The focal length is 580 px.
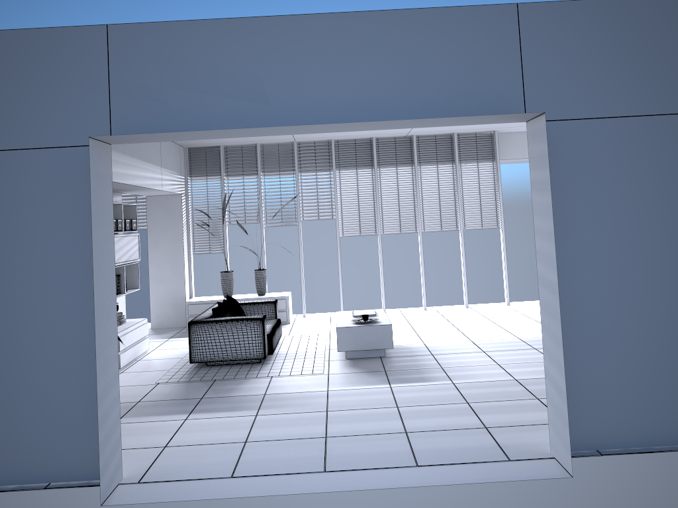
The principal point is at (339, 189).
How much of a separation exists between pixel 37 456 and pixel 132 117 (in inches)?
91.9

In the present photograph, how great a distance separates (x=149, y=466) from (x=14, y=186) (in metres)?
2.13

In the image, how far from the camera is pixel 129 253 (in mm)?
8082

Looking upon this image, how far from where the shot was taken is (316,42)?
4016mm

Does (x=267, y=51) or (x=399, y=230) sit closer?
(x=267, y=51)

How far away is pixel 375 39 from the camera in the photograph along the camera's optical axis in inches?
158

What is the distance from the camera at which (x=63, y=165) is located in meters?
3.96

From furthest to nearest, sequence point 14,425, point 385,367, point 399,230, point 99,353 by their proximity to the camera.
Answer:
point 399,230 → point 385,367 → point 14,425 → point 99,353

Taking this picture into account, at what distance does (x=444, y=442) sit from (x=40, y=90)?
3.73 meters

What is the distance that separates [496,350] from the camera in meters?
6.86

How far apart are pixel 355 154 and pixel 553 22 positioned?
21.1ft

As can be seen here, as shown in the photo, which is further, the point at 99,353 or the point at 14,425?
the point at 14,425

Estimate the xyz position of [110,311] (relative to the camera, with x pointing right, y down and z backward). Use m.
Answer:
(-1.49, 0.79, -3.79)

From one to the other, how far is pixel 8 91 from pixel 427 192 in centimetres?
740

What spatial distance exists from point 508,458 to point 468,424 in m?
0.65

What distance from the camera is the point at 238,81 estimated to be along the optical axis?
400 centimetres

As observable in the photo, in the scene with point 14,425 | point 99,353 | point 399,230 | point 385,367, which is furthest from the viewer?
point 399,230

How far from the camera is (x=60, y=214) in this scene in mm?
3938

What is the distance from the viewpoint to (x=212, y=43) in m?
4.01

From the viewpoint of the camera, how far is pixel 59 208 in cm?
394

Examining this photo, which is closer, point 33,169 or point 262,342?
point 33,169

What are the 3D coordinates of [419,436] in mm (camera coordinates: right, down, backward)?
(591, 1823, -4290)

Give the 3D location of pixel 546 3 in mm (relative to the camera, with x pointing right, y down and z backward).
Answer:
(1438, -1287, -4043)
